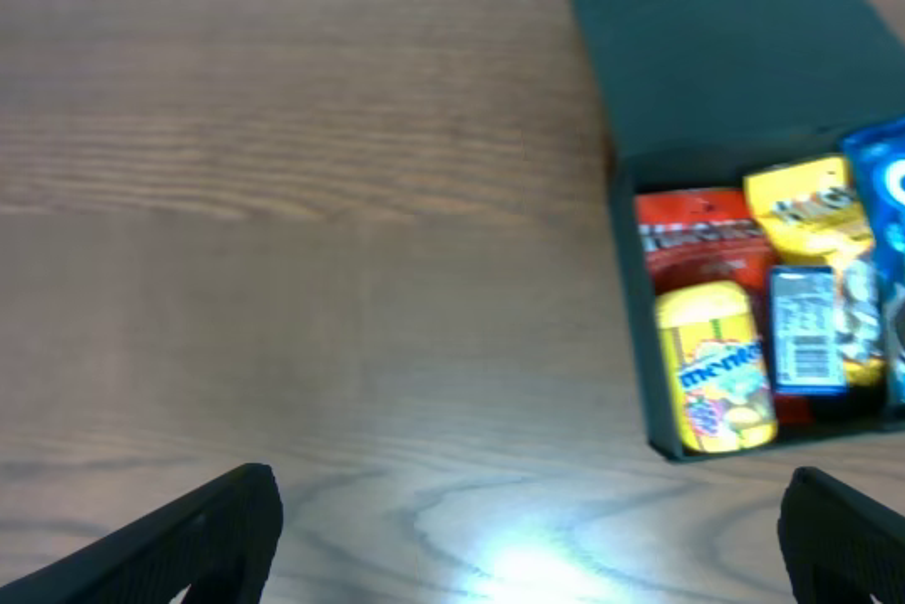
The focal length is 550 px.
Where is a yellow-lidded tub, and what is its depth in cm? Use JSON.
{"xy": [713, 351], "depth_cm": 29.9}
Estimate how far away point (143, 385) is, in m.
0.402
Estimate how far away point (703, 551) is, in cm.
37.0
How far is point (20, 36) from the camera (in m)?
0.442
